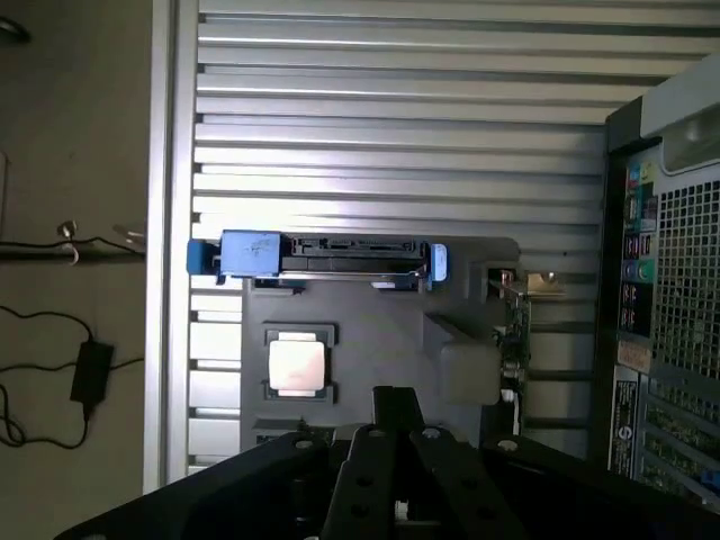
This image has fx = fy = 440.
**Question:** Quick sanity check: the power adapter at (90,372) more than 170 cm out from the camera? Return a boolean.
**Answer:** false

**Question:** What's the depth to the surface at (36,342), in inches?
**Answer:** It's about 48.0 in away.

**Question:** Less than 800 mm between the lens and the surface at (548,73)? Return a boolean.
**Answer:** true

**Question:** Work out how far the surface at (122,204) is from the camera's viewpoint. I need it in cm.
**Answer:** Around 119.6 cm.

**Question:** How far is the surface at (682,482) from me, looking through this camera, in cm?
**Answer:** Approximately 28.6 cm.

